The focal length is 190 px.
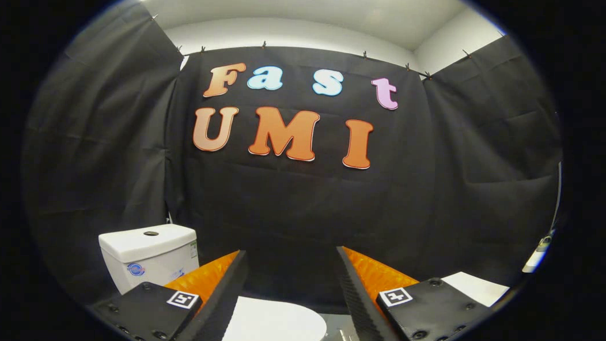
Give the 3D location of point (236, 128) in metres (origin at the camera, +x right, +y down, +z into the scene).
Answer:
(-0.414, -0.306, 1.107)

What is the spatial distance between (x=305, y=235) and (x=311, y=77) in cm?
116.4

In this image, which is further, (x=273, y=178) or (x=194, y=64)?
(x=194, y=64)

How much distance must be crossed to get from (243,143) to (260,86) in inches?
18.92

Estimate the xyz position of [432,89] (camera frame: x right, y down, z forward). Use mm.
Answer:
(1055, -751, 1114)

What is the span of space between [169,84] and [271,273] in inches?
72.50

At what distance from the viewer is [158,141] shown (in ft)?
3.551

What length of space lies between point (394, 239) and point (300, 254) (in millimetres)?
581

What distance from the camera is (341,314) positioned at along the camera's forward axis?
0.927 metres

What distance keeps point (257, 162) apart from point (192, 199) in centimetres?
54.2

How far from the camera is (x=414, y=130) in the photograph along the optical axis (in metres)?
1.090

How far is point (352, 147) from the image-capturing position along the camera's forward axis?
1.075 m

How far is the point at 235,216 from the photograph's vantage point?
1.040 meters

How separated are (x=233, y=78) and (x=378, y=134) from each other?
1.123 metres

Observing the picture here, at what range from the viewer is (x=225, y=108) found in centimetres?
113.5

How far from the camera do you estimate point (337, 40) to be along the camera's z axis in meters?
1.266

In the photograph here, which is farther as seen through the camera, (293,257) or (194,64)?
(194,64)

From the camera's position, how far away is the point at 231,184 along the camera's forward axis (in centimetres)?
105.5

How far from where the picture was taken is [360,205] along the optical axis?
102.6 centimetres

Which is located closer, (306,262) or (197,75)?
(306,262)

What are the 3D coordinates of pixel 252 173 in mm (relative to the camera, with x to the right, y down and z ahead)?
(-293, 18, 1061)
